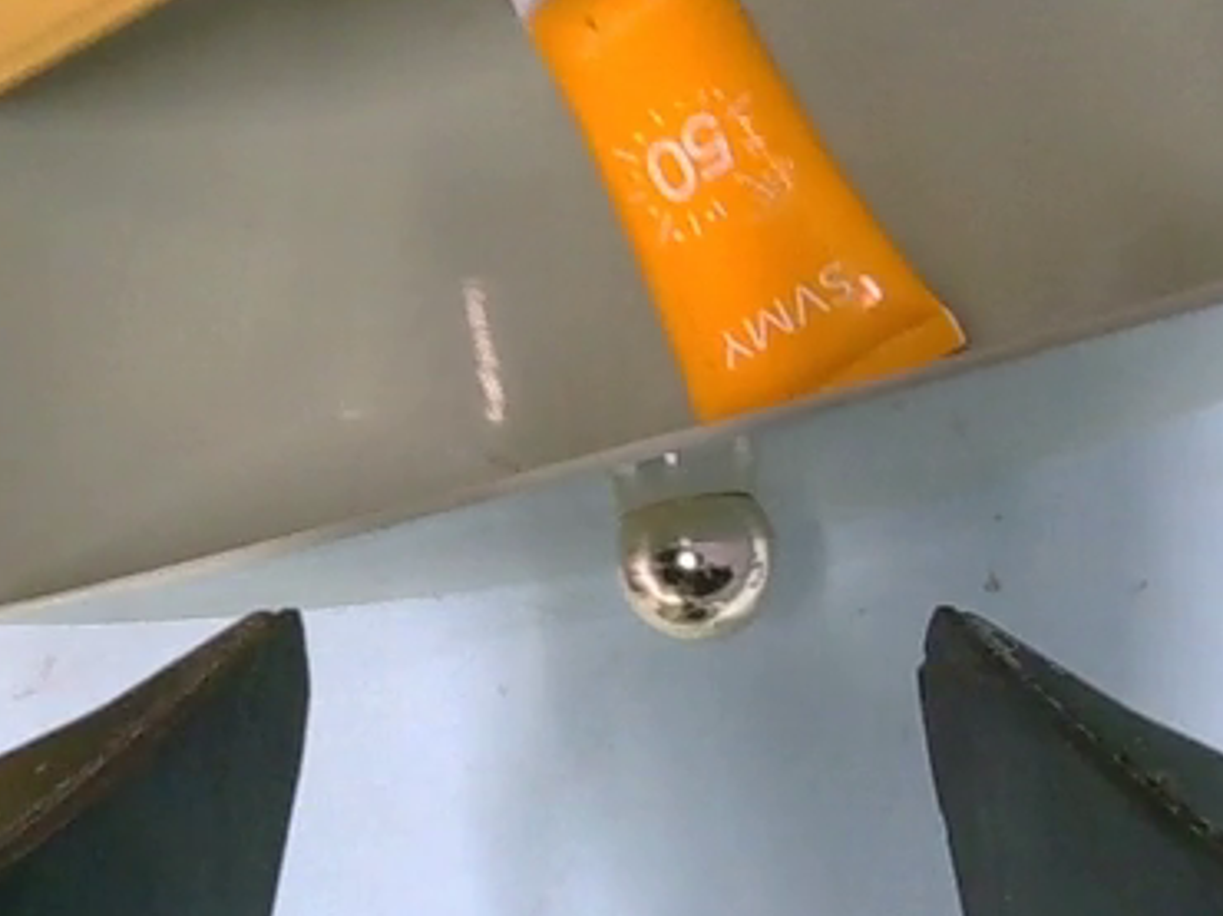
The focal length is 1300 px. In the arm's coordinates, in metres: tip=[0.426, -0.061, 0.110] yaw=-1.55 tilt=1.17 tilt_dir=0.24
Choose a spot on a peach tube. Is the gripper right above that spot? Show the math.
Peach tube: at (781, 286)
Going straight down, the gripper lands at: (849, 691)
Gap right in the image ≈ 0.003 m
Gap up in the image ≈ 0.062 m
Image right, in the arm's axes = (cos(yaw), sin(yaw)) = (cos(-1.55), sin(-1.55)) = (0.021, -1.000)
Image up, in the arm's axes = (-sin(yaw), cos(yaw)) = (1.000, 0.021)
Move = gap right × image right + gap up × image up = 0.003 × (0.021, -1.000) + 0.062 × (1.000, 0.021) = (0.062, -0.002) m
New position = tip + move = (0.426, -0.061) + (0.062, -0.002) = (0.488, -0.063) m
Length of the move = √(0.062² + (-0.002)²) = 0.062 m
Lined up (within 0.02 m)? 0.062 ≥ 0.02, so no
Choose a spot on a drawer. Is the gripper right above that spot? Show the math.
Drawer: at (1184, 8)
Going straight down, the gripper lands at: (849, 691)
Gap right in the image ≈ 0.067 m
Gap up in the image ≈ 0.092 m
Image right, in the arm's axes = (cos(yaw), sin(yaw)) = (cos(-1.55), sin(-1.55)) = (0.021, -1.000)
Image up, in the arm's axes = (-sin(yaw), cos(yaw)) = (1.000, 0.021)
Move = gap right × image right + gap up × image up = 0.067 × (0.021, -1.000) + 0.092 × (1.000, 0.021) = (0.093, -0.065) m
New position = tip + move = (0.426, -0.061) + (0.093, -0.065) = (0.519, -0.126) m
Length of the move = √(0.093² + (-0.065)²) = 0.113 m
Lined up (within 0.02 m)? 0.113 ≥ 0.02, so no
